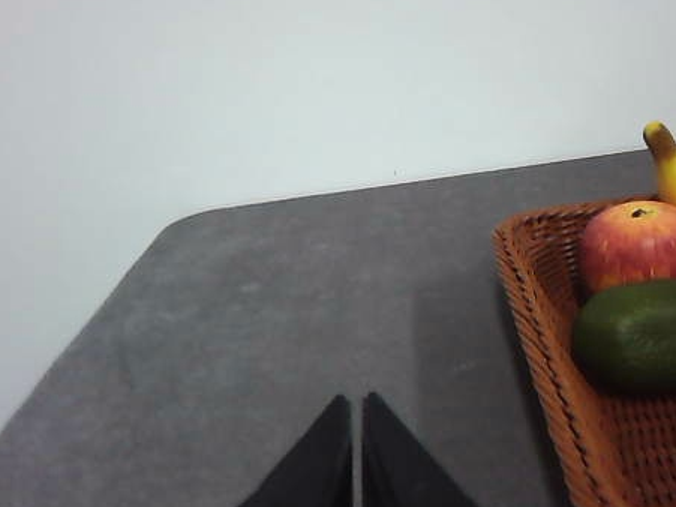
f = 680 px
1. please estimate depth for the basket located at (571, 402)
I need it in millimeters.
281 mm
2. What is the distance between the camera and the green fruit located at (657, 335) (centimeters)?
32.8 cm
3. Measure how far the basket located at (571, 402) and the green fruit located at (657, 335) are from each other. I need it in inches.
3.1 in
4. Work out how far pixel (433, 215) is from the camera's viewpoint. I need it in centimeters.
65.4 cm
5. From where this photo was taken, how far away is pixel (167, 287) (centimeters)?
60.7 cm
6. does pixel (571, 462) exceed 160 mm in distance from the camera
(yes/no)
yes
